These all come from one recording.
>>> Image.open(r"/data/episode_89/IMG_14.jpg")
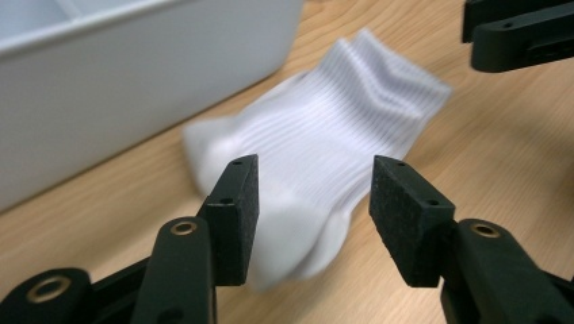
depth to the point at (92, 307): 0.061 m
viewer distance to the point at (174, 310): 0.050 m
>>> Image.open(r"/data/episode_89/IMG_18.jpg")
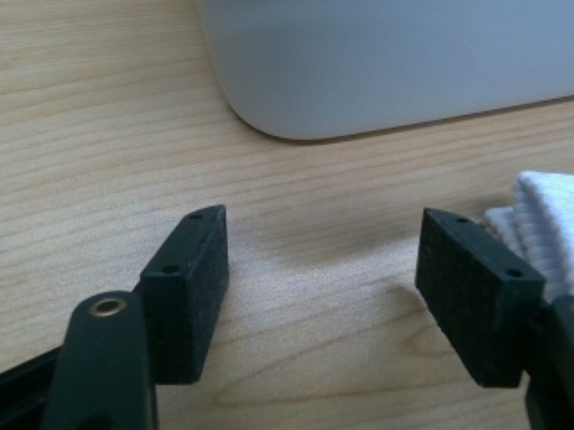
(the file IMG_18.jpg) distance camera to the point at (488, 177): 0.183 m
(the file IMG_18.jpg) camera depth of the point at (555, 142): 0.196 m
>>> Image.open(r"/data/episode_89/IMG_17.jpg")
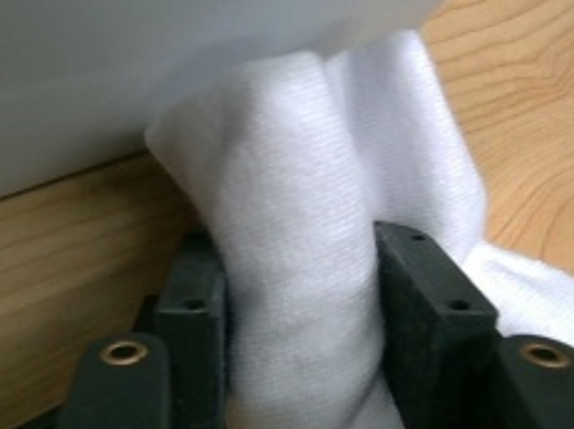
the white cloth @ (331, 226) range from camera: 0.089 m
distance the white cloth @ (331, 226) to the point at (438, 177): 0.032 m
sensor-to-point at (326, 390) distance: 0.088 m
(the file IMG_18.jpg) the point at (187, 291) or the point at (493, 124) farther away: the point at (493, 124)
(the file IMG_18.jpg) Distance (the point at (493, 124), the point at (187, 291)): 0.191 m
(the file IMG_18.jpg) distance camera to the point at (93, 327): 0.062 m
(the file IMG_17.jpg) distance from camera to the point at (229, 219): 0.089 m
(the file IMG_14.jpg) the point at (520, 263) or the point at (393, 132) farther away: the point at (393, 132)
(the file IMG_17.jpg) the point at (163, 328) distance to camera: 0.075 m
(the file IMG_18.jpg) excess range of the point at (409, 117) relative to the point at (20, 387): 0.118 m
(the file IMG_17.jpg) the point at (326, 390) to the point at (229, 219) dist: 0.032 m
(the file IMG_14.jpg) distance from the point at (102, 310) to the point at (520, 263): 0.090 m
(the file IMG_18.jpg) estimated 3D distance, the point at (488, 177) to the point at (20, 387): 0.189 m
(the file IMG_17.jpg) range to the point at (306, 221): 0.087 m
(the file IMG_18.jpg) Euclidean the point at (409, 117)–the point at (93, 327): 0.163 m
